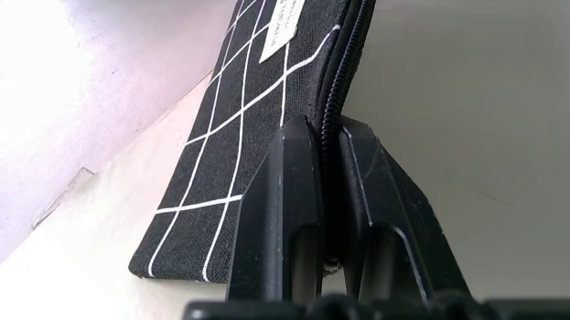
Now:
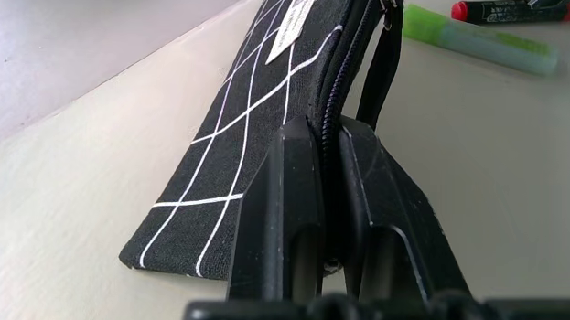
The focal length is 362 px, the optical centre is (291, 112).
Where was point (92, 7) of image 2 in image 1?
[178, 8]
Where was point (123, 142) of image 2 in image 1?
hidden
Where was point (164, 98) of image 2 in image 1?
hidden
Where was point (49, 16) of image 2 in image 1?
[141, 23]
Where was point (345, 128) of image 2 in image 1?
on the gripper
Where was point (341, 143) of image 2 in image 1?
on the gripper
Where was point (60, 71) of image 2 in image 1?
[160, 76]
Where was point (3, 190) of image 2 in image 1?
[131, 197]
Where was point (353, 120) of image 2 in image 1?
on the gripper
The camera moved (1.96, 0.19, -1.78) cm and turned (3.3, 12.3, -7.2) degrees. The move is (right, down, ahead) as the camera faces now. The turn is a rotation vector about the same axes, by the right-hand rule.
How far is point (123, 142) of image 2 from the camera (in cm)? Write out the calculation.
In image 1: hidden, so can't triangulate
Depth by eye ~ 20.6 cm
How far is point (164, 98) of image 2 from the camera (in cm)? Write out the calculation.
In image 1: hidden, so can't triangulate
Depth by eye ~ 23.1 cm
